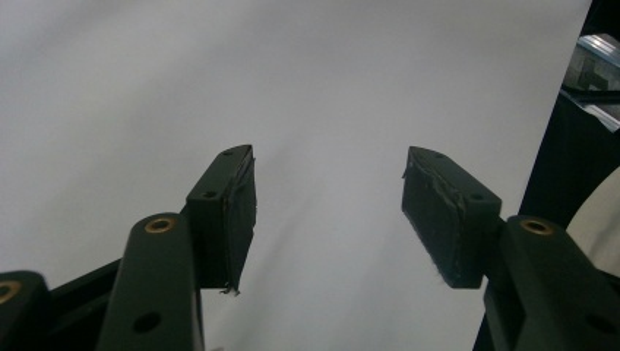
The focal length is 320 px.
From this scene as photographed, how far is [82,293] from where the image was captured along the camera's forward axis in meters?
0.070

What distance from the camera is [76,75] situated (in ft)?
0.587

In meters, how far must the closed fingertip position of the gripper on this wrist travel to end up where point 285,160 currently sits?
0.081

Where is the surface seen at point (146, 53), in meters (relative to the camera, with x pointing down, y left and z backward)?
(-0.075, 0.100, -0.193)

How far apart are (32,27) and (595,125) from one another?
0.526 meters

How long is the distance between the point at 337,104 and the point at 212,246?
148 mm

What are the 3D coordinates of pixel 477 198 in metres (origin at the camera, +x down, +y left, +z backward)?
(0.006, -0.042, -0.079)

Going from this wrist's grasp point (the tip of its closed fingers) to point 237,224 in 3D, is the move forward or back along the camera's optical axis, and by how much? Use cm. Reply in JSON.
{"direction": "back", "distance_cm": 1.8}

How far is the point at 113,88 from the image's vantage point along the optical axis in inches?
7.11

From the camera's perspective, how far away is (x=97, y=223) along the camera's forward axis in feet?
0.508

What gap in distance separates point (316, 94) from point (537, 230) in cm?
15.8

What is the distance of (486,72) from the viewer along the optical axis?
24.8 centimetres

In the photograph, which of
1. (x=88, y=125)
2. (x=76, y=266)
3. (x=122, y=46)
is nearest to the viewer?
(x=76, y=266)

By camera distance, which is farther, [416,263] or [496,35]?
[496,35]

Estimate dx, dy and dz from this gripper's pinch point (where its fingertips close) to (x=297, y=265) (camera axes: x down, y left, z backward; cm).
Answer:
(5.2, 1.1, -5.9)

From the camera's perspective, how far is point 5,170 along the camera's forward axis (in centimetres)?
15.5

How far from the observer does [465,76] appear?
242 millimetres

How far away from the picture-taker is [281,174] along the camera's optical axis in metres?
0.183

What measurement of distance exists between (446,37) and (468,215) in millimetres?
225

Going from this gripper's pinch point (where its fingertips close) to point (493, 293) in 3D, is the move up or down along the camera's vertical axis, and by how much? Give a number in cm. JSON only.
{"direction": "down", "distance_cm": 3.2}

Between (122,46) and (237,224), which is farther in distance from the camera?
(122,46)

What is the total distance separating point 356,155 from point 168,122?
11.2 cm

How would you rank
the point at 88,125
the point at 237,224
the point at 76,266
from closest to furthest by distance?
1. the point at 237,224
2. the point at 76,266
3. the point at 88,125

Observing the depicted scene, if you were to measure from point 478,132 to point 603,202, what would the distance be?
20.4 centimetres

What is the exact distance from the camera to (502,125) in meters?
0.232

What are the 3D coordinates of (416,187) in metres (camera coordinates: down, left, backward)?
(0.004, -0.034, -0.101)
